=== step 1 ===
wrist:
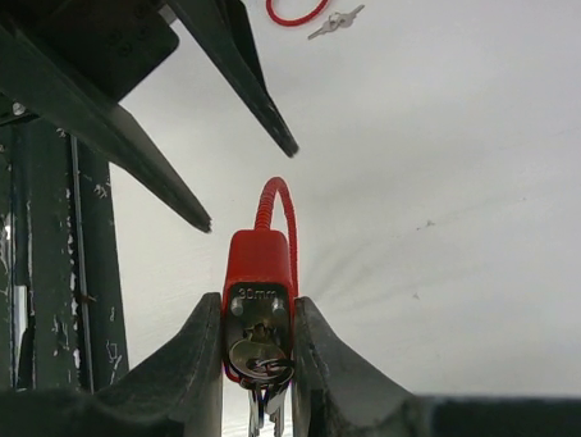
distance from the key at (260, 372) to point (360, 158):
339 mm
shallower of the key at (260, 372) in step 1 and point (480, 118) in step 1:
the key at (260, 372) in step 1
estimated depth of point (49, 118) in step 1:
162 mm
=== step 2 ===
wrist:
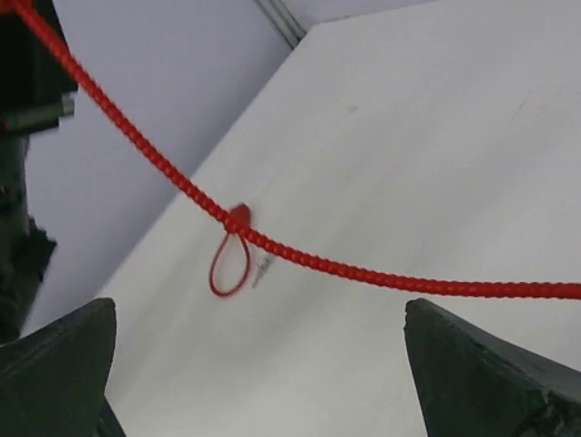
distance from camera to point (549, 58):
516 mm
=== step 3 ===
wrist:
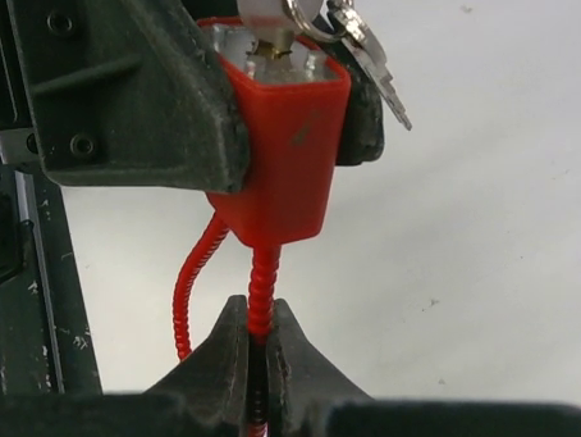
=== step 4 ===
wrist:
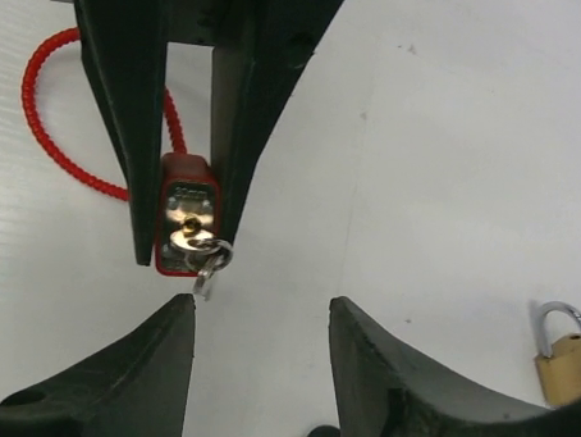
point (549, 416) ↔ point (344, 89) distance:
279 mm
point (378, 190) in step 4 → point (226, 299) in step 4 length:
117 mm
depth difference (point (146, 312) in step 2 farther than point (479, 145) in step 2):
187 mm
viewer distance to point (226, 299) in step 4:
259 mm
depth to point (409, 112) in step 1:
452 mm
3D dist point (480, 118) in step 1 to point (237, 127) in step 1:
214 mm
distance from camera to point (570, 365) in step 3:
332 mm
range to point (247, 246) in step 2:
622 mm
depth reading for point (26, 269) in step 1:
450 mm
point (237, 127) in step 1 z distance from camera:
475 mm
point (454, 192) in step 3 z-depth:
433 mm
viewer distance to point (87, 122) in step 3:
125 mm
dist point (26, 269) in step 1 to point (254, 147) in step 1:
240 mm
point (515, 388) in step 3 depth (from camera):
331 mm
